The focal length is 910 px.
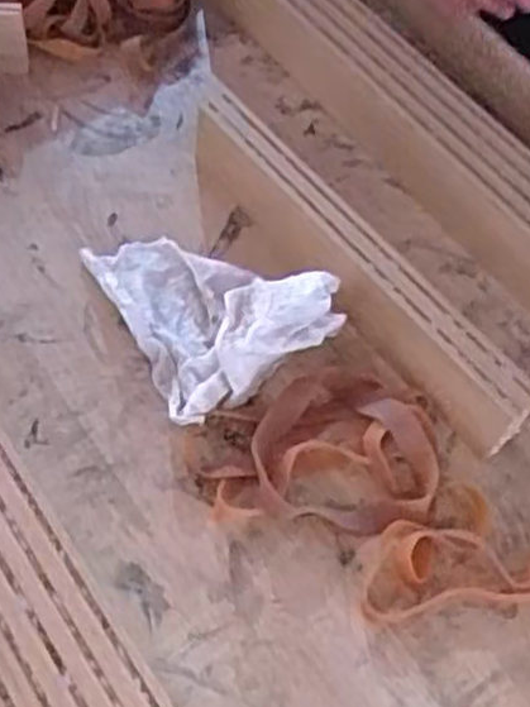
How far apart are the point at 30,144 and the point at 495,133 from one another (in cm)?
39.2

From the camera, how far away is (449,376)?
0.66m

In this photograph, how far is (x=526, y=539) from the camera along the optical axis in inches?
24.47

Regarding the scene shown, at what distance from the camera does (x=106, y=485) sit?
2.019 ft

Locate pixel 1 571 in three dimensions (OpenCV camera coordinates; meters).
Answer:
(-0.148, 0.122, 0.510)

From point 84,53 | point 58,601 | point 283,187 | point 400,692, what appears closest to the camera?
point 58,601

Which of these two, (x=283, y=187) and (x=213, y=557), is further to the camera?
(x=283, y=187)

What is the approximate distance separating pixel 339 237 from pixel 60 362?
8.93 inches

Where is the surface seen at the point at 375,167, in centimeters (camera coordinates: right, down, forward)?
(9.5, -16.2, 79.1)

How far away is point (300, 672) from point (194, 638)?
6.7 cm

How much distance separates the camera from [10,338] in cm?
66.5

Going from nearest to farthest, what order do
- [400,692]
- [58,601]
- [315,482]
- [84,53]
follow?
[58,601], [400,692], [315,482], [84,53]

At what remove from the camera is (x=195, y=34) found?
0.84 metres

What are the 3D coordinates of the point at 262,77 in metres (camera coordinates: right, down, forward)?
(-0.002, -0.261, 0.851)

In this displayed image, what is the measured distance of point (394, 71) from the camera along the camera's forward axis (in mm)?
786

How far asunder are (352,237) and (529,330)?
161mm

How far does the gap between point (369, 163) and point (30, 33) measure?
32.8cm

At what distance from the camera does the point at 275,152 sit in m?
0.71

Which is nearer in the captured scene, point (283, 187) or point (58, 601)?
point (58, 601)

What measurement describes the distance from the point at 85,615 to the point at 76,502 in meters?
0.12

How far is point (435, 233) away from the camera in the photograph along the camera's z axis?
76.3cm

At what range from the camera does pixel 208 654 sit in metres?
0.56

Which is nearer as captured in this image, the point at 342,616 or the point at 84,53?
the point at 342,616
